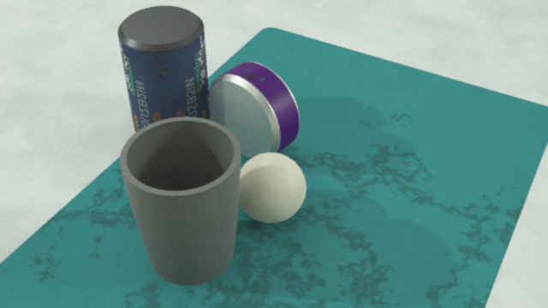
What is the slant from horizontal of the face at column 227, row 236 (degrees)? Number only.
84
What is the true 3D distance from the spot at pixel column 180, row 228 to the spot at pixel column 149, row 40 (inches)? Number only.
7.2
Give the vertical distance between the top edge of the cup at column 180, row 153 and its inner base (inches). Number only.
3.8
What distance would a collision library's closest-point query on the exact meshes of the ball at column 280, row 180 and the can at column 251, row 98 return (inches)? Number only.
0.7
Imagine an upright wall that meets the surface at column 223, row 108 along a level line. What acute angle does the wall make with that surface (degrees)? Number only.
0
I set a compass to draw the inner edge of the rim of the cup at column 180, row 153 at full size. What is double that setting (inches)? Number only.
2.9
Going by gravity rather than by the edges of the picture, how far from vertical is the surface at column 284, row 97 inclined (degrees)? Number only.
42
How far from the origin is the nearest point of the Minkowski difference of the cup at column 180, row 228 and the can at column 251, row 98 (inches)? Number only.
2.8
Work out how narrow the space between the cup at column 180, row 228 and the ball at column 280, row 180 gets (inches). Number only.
0.4
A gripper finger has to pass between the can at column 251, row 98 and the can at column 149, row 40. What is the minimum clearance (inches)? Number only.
0.2
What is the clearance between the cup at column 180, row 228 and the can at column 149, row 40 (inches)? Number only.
3.4
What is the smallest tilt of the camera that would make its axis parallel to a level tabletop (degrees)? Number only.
41
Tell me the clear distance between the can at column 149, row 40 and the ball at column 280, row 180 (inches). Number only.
3.4
